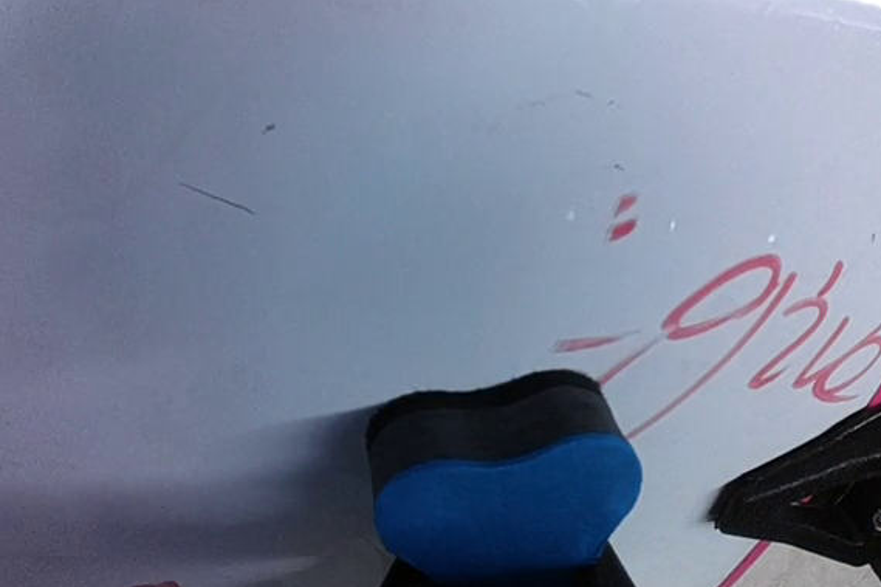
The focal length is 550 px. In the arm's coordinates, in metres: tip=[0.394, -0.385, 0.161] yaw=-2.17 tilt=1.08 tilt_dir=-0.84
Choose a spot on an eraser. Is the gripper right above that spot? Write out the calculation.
Eraser: pixel (503, 477)
Where the gripper would land: (503, 555)
Offset right in the image ≈ -0.014 m
Offset up in the image ≈ 0.008 m
Image right, in the arm's axes = (cos(yaw), sin(yaw)) = (cos(-2.17), sin(-2.17)) = (-0.564, -0.826)
Image up, in the arm's axes = (-sin(yaw), cos(yaw)) = (0.826, -0.564)
Move = offset right * image right + offset up * image up = -0.014 * (-0.564, -0.826) + 0.008 * (0.826, -0.564) = (0.015, 0.007) m
New position = tip + move = (0.394, -0.385) + (0.015, 0.007) = (0.409, -0.378) m
Length of the move = sqrt(0.015^2 + 0.007^2) = 0.017 m
Lined up (within 0.02 m)? 0.017 < 0.02, so yes
